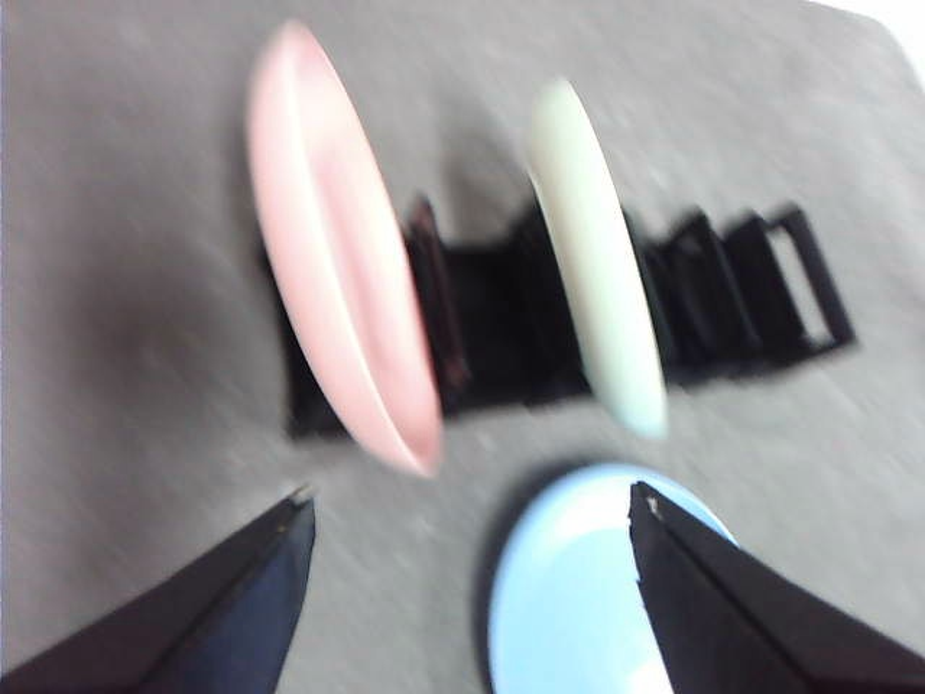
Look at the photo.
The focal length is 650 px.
[request] Suppose a toy car drives from the pink plate at 320,242 straight to the photo's right side. Does it have to cross the middle of the photo?
Options: no | yes
[reply] yes
[request] After exchanging the two side halves of this picture, would the left half contain the part of the pink plate at 320,242?
Options: no | yes
[reply] no
